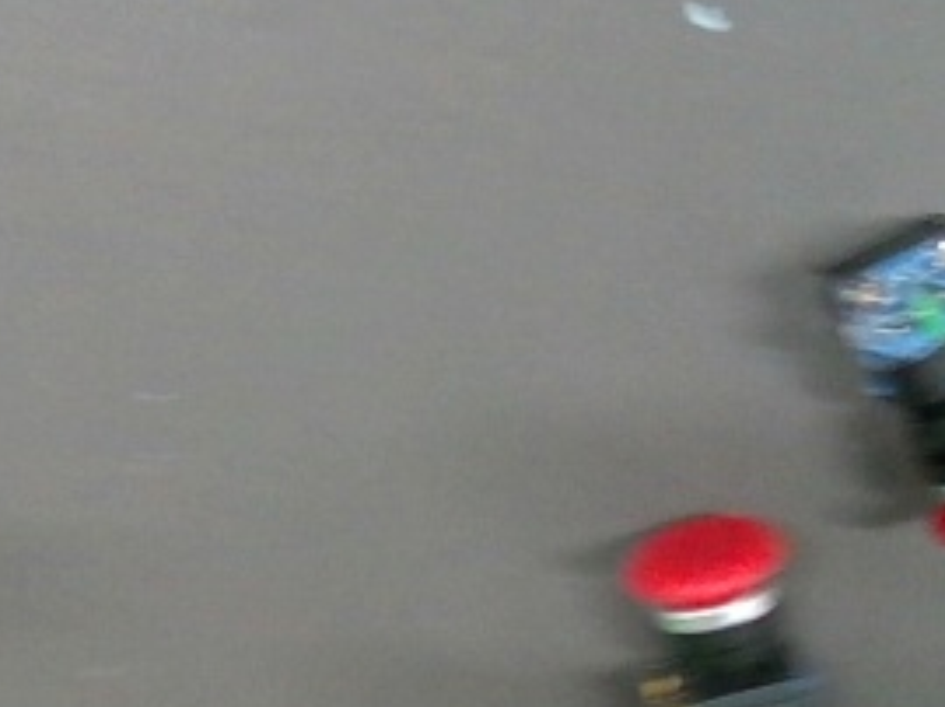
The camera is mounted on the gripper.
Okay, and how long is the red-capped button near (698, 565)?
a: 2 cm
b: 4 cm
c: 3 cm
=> b: 4 cm
